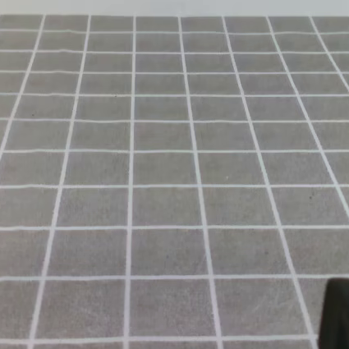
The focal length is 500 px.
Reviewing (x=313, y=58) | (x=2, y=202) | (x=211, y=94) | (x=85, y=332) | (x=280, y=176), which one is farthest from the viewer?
(x=313, y=58)

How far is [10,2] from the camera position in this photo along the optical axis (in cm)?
58.0

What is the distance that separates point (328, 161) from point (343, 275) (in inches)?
4.71

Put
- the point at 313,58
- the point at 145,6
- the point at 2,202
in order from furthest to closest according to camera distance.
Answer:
1. the point at 145,6
2. the point at 313,58
3. the point at 2,202

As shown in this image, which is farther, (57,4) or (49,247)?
(57,4)

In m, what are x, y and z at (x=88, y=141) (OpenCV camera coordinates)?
(-0.071, -0.027, 0.409)

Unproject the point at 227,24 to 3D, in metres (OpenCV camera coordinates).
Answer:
(0.064, -0.181, 0.610)

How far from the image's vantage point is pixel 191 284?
0.303 meters

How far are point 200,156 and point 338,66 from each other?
22.8 cm

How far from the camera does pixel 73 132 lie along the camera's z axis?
16.44 inches

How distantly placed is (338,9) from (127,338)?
0.524 meters

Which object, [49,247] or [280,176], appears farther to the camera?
[280,176]

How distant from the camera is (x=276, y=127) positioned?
1.458 feet

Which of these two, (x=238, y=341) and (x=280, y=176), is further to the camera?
(x=280, y=176)

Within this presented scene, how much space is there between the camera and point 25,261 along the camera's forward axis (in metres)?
0.308

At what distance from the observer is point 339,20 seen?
636 millimetres

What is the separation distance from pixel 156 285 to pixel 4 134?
197 mm

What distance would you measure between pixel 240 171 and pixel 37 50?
0.271 meters

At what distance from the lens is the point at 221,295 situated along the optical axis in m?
0.299

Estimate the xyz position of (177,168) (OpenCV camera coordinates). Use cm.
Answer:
(0.3, -0.4, 39.0)

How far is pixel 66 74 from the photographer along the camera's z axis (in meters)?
0.494

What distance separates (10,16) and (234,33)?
262 millimetres

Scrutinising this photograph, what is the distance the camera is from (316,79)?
1.702 feet
